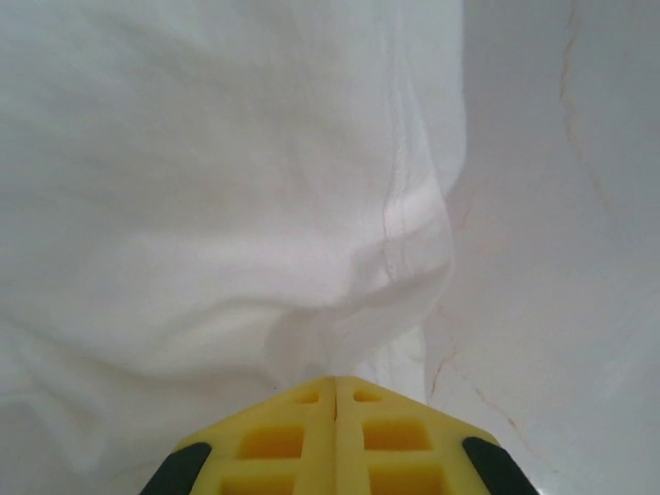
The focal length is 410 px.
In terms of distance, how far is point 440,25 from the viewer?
0.248 meters

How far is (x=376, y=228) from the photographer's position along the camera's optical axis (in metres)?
0.187

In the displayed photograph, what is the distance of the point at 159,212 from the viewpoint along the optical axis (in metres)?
0.175

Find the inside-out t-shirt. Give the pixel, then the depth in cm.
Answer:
(207, 206), 18.0 cm

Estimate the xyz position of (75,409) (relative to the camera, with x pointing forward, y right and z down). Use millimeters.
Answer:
(135, -86, 55)

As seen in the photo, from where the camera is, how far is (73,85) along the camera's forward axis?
189mm

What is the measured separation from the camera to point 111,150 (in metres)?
0.181

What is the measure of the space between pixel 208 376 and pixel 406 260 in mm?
95

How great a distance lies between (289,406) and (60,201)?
0.147 meters

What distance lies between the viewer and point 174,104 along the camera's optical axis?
0.646 feet

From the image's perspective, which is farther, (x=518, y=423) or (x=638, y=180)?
(x=638, y=180)

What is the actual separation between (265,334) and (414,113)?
0.139 meters

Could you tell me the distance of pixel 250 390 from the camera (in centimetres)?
15.0

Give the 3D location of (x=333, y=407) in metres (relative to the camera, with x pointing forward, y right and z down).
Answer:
(0.076, 0.001, 0.030)

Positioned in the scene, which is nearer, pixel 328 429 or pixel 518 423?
pixel 328 429

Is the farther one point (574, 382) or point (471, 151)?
point (471, 151)

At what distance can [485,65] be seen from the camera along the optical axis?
0.793 ft

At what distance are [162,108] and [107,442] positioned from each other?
145 mm
